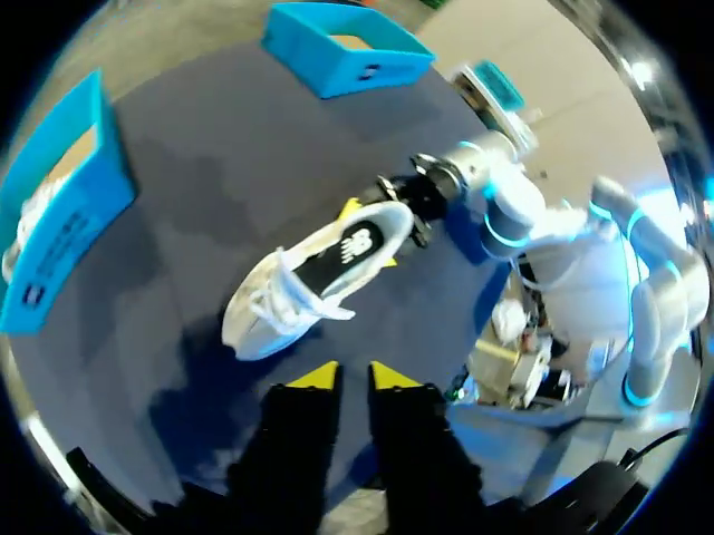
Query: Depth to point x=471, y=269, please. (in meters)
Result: 0.505 m
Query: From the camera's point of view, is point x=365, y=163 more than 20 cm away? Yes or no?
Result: Yes
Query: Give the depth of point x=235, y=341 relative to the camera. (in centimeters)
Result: 23.6 cm
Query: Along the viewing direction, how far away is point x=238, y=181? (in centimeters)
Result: 31.7 cm
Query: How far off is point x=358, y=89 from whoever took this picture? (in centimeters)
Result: 44.1 cm
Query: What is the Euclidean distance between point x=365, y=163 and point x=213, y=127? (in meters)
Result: 0.299 m
